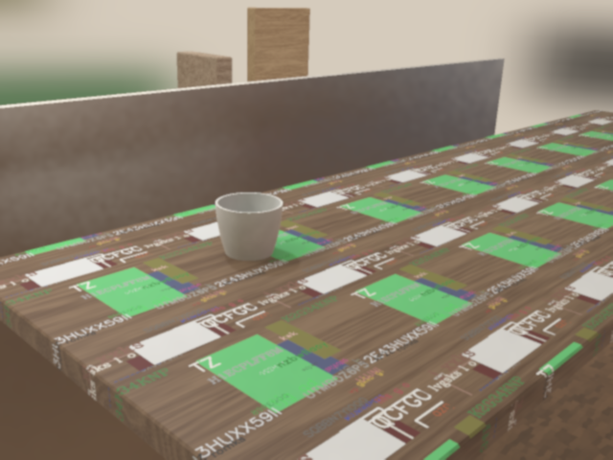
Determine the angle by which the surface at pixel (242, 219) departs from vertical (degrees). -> 3
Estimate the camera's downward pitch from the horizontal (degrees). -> 20
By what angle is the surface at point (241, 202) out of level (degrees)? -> 86
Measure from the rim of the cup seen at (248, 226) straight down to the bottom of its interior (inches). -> 2.4
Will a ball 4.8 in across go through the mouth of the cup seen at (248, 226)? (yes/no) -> no
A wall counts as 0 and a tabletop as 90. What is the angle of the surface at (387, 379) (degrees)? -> 90
